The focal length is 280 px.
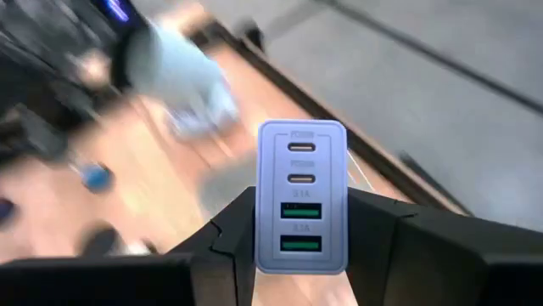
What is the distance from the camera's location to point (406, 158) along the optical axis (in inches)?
51.01

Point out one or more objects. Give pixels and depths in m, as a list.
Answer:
- lavender block-shaped USB charger [303, 195]: 0.082 m

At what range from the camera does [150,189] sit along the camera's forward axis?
451mm

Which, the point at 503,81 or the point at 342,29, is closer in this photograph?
the point at 503,81

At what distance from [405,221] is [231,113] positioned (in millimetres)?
430

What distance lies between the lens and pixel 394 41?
1.71 metres

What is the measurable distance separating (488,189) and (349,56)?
1018 millimetres

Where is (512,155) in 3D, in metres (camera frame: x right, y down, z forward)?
(1.091, 0.013, 1.236)

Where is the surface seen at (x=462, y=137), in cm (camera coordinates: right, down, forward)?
(92.3, -7.6, 131.6)

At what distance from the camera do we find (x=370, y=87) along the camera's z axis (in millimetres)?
1548

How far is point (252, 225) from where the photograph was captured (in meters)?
0.08

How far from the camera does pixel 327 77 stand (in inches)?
63.95

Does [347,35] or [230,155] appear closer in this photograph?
[230,155]

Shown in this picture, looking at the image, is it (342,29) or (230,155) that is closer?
(230,155)

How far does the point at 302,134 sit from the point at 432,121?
1.53 meters

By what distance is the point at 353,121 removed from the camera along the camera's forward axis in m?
1.44

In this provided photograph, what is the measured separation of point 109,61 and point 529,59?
2.02m

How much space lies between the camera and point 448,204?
0.36 metres
